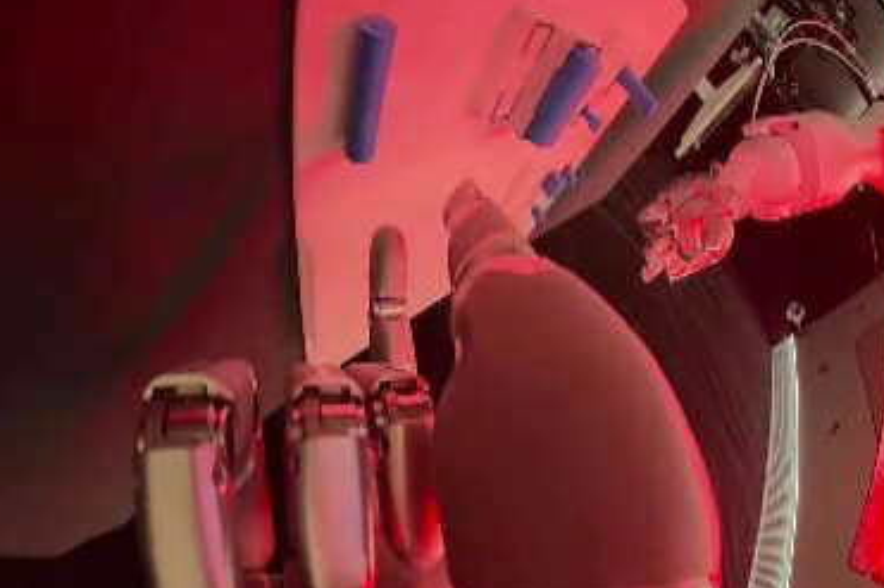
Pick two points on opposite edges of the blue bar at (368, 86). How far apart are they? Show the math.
True span ≈ 5.3 cm
Edge pixels: (357, 163), (378, 17)
Span in pixels = √((378 - 357)² + (163 - 17)²) = 148 px
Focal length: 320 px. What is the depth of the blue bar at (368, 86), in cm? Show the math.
Depth = focal length × true span / span in pixels = 320 × 5.3 / 148 = 11.5 cm
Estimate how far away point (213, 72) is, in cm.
7.8
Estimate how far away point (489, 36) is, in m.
0.14
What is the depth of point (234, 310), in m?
0.18
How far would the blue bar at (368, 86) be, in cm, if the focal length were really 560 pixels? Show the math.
Depth = focal length × true span / span in pixels = 560 × 5.3 / 148 = 20.1 cm
